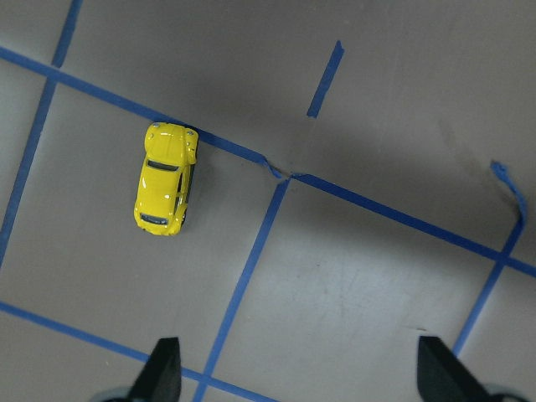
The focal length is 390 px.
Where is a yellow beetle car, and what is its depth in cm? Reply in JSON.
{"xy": [161, 205], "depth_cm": 35.3}
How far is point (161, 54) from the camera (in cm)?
36.5
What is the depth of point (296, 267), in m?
0.401
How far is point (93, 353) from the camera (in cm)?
41.2
